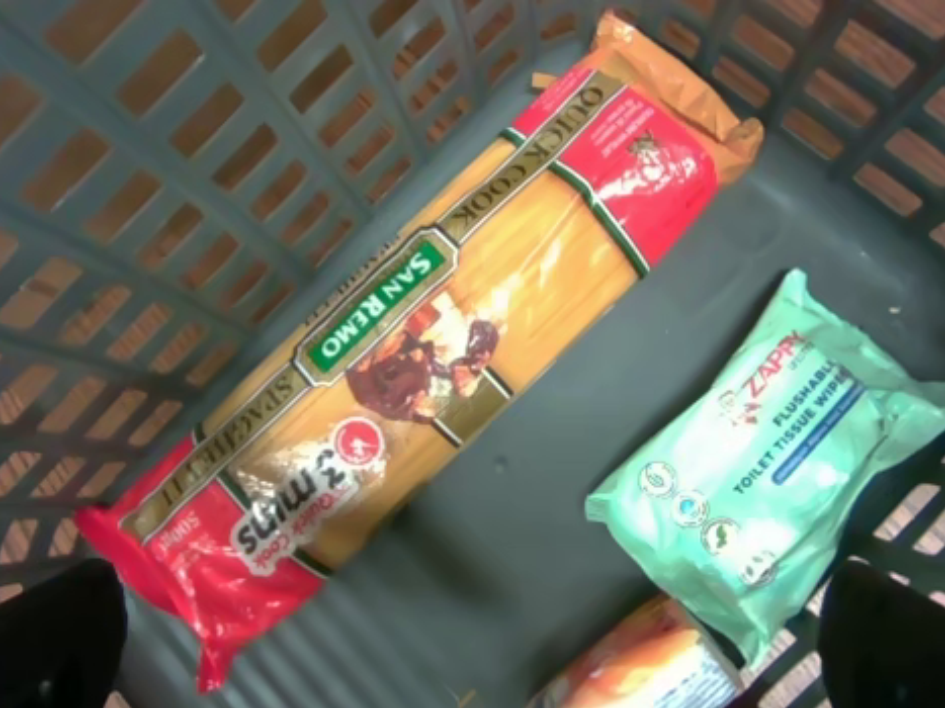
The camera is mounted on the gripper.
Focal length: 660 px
Q1. How far sideways, vertically and forward or back is the long spaghetti packet at (547, 229) from the tool tip? Reply in plain English.
A1. The fingertips will meet the long spaghetti packet at (547, 229) after a gripper-frame move of 1 inch to the right, 0 inches up and 7 inches forward.

Q2. Does the TCP fall short of the green wipes pack at (723, 506) after 9 inches along its heading? Answer yes or no.
A2. No.

Q3. Is the green wipes pack at (723, 506) to the gripper's left or to its right? Reply in plain English.
A3. For alignment with the green wipes pack at (723, 506), the direction of travel is right.

